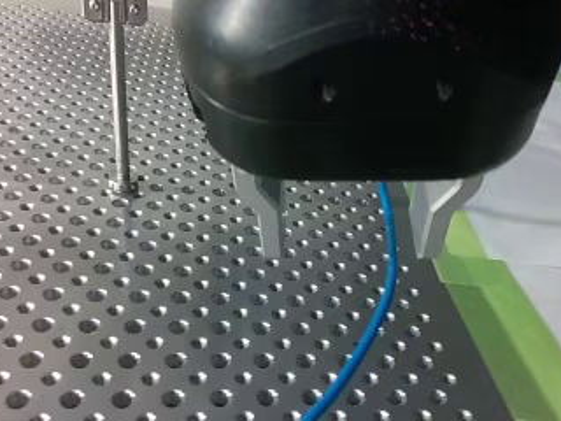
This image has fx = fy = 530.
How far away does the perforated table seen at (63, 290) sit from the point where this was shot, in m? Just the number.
0.269
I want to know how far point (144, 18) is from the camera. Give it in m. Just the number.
0.289
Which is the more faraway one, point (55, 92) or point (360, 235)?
point (55, 92)
